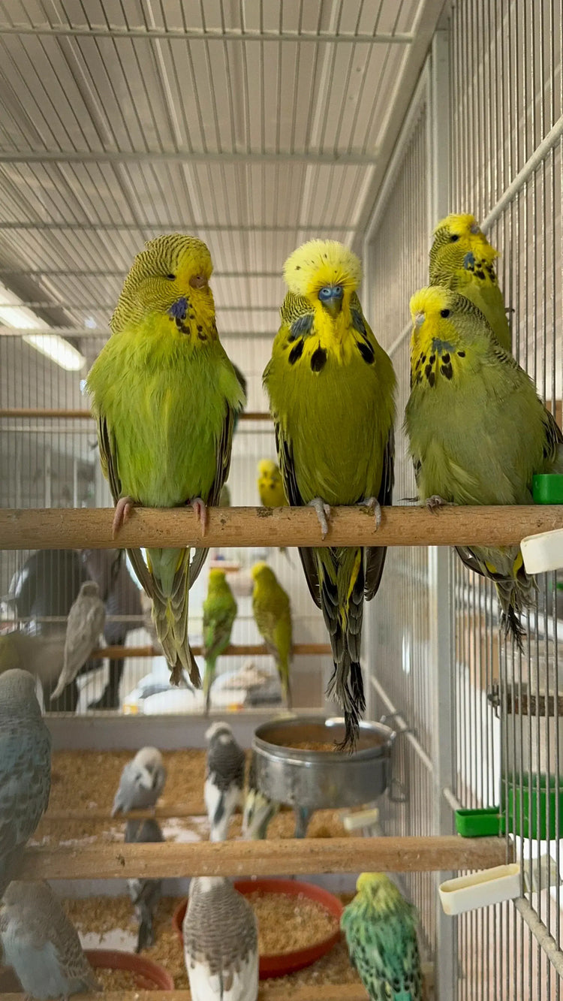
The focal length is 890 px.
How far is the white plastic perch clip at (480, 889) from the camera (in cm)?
45.0
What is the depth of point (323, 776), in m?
0.764
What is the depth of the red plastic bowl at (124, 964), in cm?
66.3
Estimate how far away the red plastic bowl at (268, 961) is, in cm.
79.5
